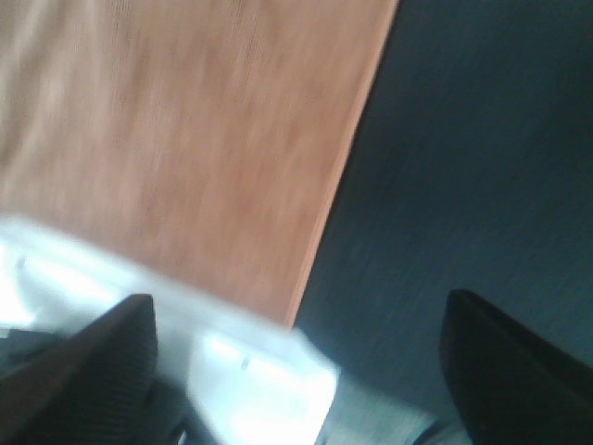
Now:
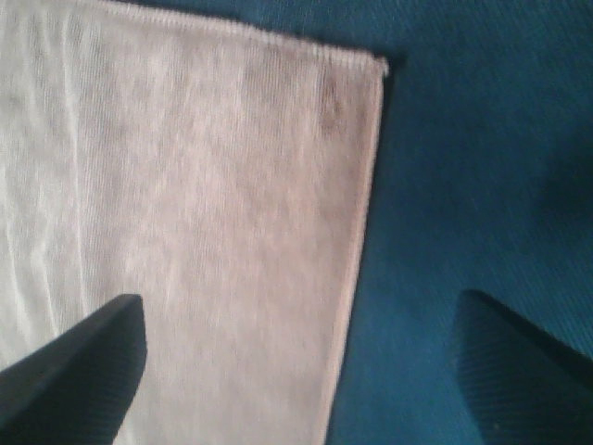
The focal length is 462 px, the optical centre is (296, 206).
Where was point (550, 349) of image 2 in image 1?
on the gripper
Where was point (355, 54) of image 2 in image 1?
out of view
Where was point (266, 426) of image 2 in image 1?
out of view
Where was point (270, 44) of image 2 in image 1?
out of view
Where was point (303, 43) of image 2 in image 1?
out of view
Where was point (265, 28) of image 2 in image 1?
out of view
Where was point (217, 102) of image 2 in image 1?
out of view
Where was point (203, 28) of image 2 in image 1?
out of view
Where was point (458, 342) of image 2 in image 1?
on the gripper
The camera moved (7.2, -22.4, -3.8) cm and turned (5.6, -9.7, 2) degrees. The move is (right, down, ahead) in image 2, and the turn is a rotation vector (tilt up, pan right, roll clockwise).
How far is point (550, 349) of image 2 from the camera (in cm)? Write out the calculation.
Match in image 1: it moves with the camera, so can't triangulate
Depth ~ 8.9 cm
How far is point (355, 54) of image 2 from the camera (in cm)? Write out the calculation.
Match in image 1: out of view, so can't triangulate
Depth ~ 17.6 cm
